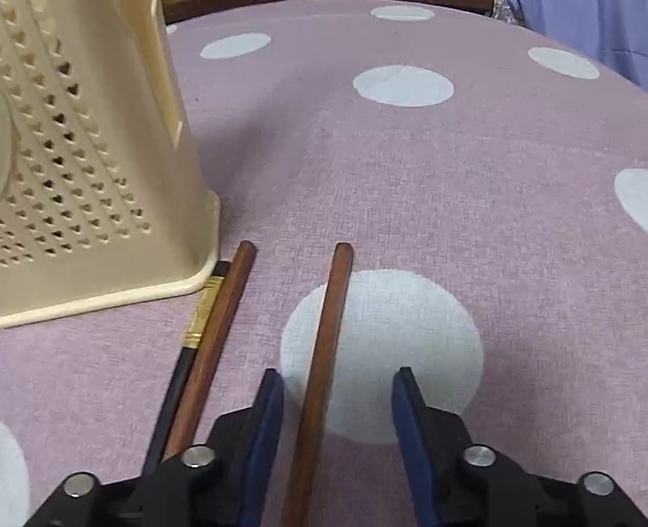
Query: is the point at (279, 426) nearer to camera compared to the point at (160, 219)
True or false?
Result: true
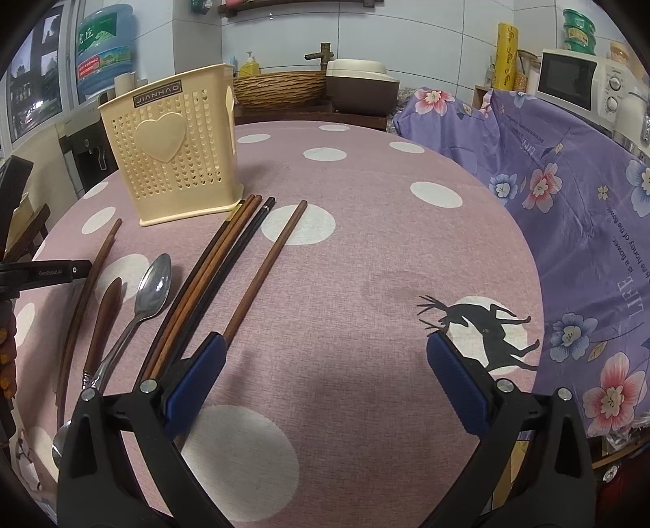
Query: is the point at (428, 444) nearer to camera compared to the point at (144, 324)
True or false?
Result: true
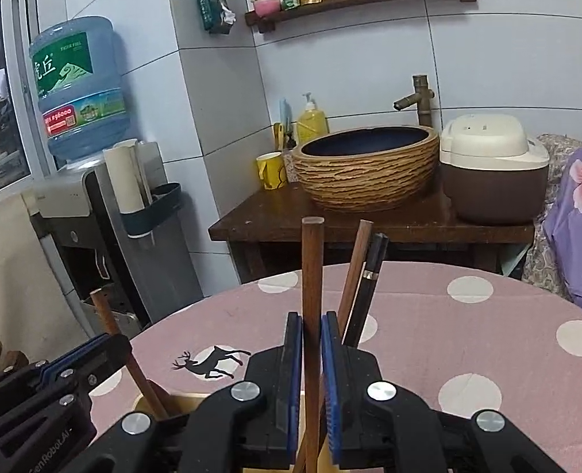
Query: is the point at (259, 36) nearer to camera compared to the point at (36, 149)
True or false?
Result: false
